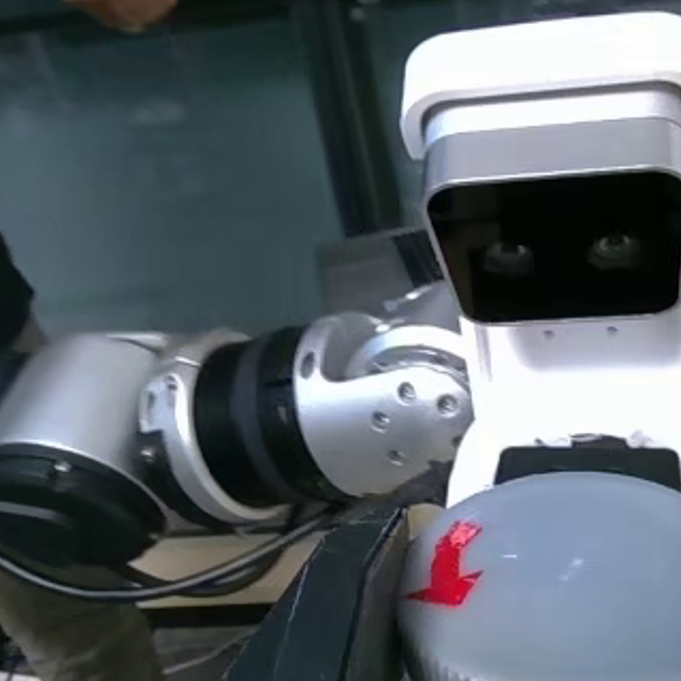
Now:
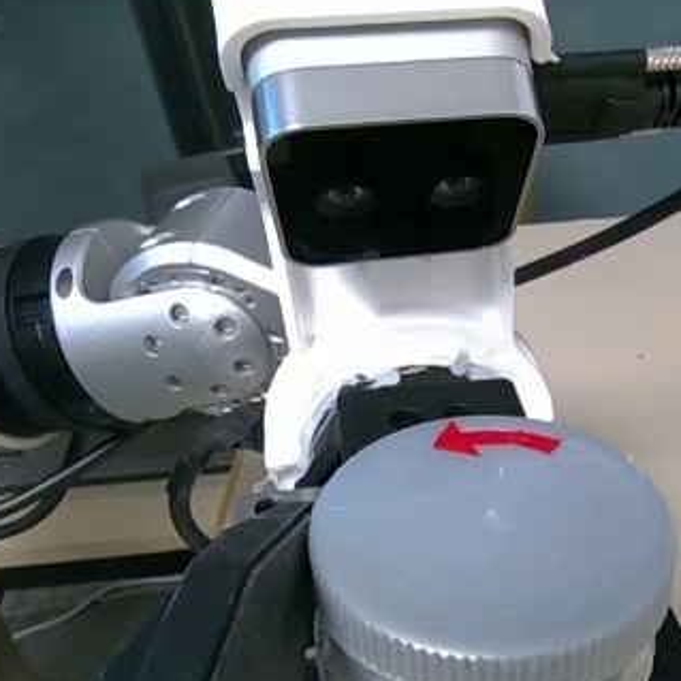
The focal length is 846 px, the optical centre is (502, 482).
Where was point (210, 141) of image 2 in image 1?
[372, 217]
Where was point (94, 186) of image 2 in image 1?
[262, 256]
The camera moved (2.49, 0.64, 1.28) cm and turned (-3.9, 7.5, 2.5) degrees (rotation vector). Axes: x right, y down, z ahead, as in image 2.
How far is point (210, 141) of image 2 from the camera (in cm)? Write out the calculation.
Match in image 1: (372, 217)
Lens distortion: small
With the camera's turn undone = (372, 217) rotated by (3.9, -7.5, -2.5) degrees = (237, 152)
Parallax in x = 237 - 210 = 27 px
Pixels from centre = 237 - 502 = -265 px
Depth = (focal length * move right - pixels from centre * move ahead) / parallax = (846 * 2.49 - (-265) * 1.28) / 27 = (2106.54 - (-339.2)) / 27 = 2445.74 / 27 = 90.6 cm
